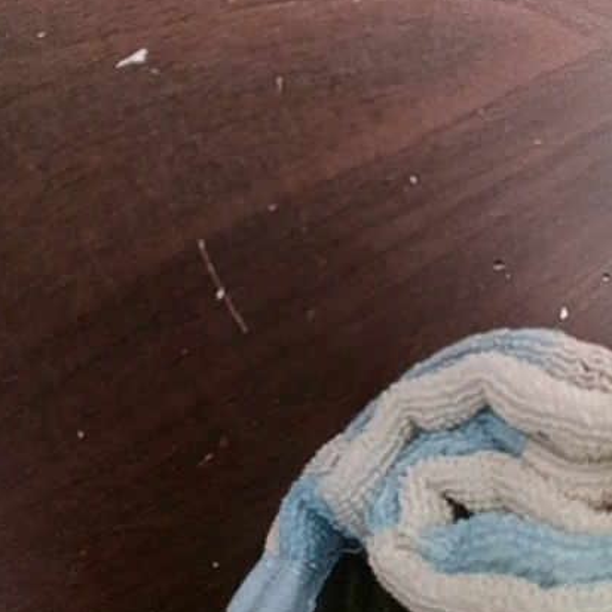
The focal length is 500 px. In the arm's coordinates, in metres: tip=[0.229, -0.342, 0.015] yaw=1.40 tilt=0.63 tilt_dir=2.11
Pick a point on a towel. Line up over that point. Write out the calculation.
Towel: pixel (547, 495)
Where the gripper would land: (348, 554)
Gap right in the picture ≈ 0.015 m
Gap up in the picture ≈ 0.024 m
Picture right, in the arm's axes = (cos(yaw), sin(yaw)) = (cos(1.40), sin(1.40)) = (0.170, 0.985)
Picture up, in the arm's axes = (-sin(yaw), cos(yaw)) = (-0.985, 0.170)
Move = gap right * picture right + gap up * picture up = 0.015 * (0.170, 0.985) + 0.024 * (-0.985, 0.170) = (-0.021, 0.019) m
New position = tip + move = (0.229, -0.342) + (-0.021, 0.019) = (0.208, -0.323) m
Length of the move = sqrt((-0.021)^2 + 0.019^2) = 0.028 m
Lined up before the move (within 0.02 m)? 0.028 >= 0.02, so no
